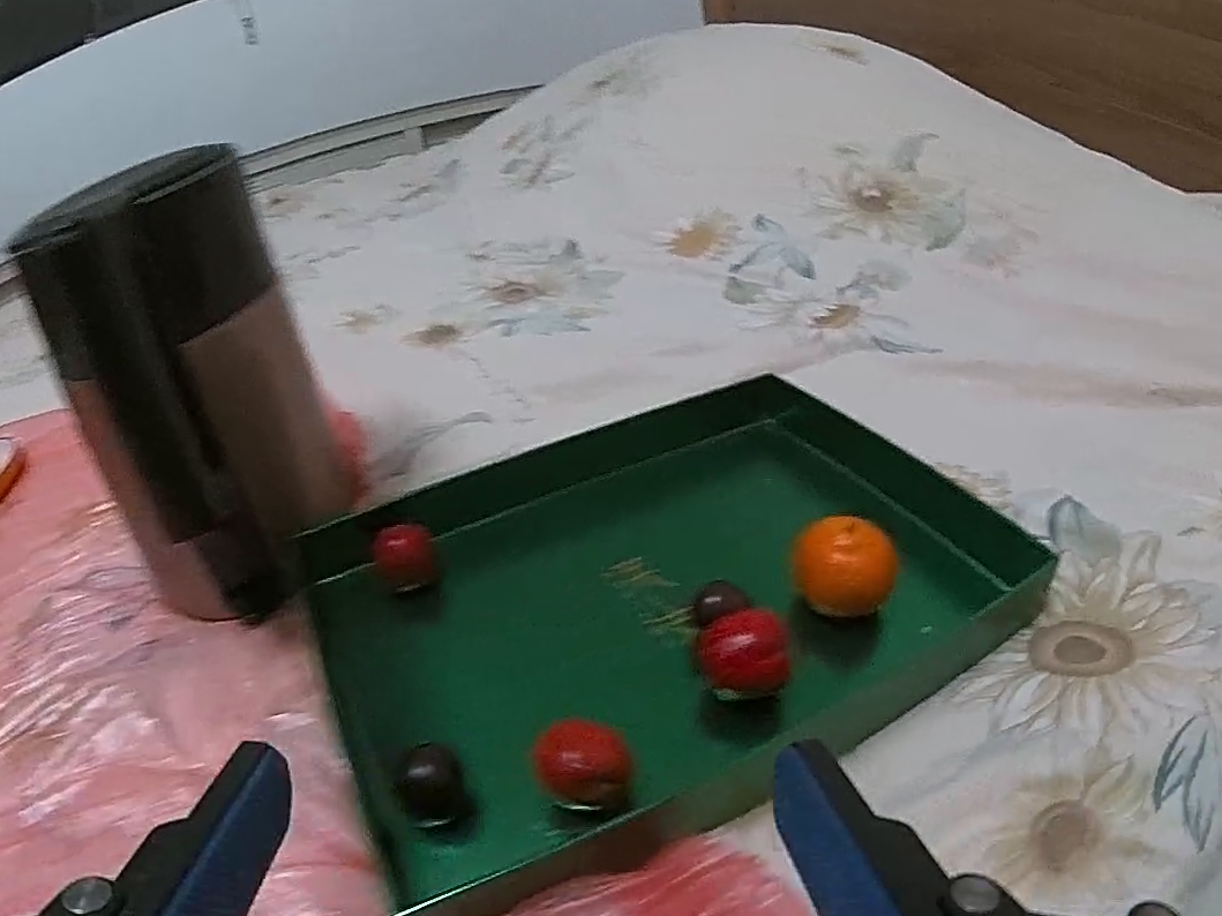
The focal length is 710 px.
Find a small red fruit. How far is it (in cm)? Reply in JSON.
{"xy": [403, 555], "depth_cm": 33.1}
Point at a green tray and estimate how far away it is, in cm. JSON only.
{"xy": [553, 624], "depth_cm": 31.3}
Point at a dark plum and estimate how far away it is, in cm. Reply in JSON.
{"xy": [717, 603], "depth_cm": 27.3}
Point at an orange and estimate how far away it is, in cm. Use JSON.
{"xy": [844, 567], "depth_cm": 26.7}
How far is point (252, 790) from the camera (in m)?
0.098
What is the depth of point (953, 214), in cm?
52.4
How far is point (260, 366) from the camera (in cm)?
32.1
